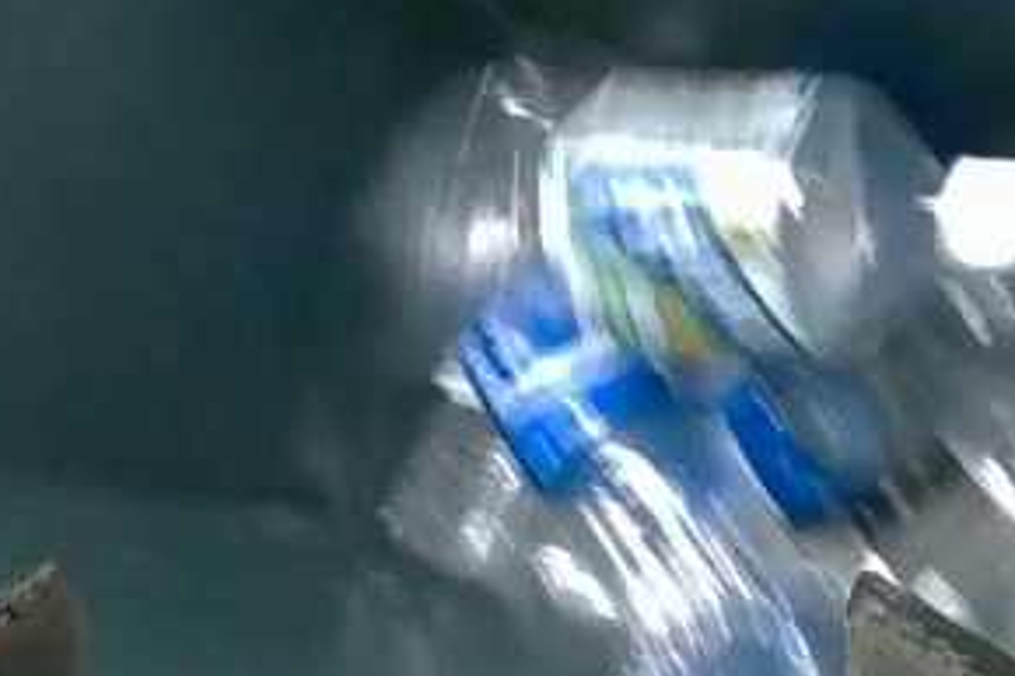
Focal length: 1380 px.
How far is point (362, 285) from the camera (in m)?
0.52
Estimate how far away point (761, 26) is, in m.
0.44
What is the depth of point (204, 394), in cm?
47.5
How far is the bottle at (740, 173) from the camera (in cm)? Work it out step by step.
Actual size ≈ 9.8 cm
Endpoints: (733, 354), (744, 74)
Apparent size = √((744 - 733)² + (354 - 74)²) = 280 px
Distance = focal length · actual size / apparent size = 1380 · 9.8 / 280 = 48.3 cm
